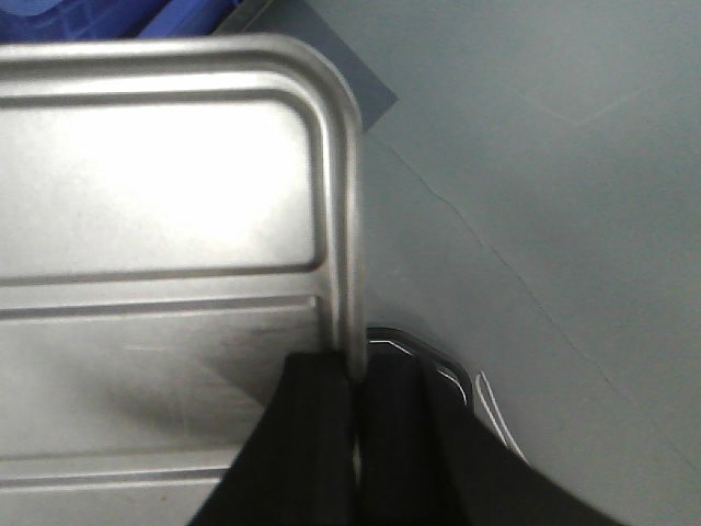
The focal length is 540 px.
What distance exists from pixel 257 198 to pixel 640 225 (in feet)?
3.185

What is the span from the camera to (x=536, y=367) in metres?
0.935

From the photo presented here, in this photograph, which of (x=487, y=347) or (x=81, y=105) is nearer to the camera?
(x=81, y=105)

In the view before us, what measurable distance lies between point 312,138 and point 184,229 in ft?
0.103

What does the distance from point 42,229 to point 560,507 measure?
0.332 feet

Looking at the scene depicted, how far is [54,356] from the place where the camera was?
0.381 feet

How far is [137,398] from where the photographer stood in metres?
0.117

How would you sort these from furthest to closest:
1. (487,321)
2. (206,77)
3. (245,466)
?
1. (487,321)
2. (206,77)
3. (245,466)

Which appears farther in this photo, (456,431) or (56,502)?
(56,502)

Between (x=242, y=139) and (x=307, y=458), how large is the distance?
0.060 meters

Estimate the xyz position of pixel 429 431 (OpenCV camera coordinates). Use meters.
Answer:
(0.012, 0.029, 0.083)

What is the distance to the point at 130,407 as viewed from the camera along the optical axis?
118 mm

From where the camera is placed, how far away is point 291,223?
0.108 metres

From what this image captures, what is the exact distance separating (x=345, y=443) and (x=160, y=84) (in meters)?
0.069

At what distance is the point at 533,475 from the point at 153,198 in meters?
0.081

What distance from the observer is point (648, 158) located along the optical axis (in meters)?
0.944

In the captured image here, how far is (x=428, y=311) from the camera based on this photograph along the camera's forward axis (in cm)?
95.5

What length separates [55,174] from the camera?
4.13 inches

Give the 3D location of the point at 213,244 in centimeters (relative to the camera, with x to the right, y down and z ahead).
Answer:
(-2.8, 0.0, 10.9)

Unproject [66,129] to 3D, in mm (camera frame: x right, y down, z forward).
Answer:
(-53, -22, 102)

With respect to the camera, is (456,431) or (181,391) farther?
(181,391)

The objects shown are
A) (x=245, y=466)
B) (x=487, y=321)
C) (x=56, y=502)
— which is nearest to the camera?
(x=245, y=466)

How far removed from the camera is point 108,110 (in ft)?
0.331
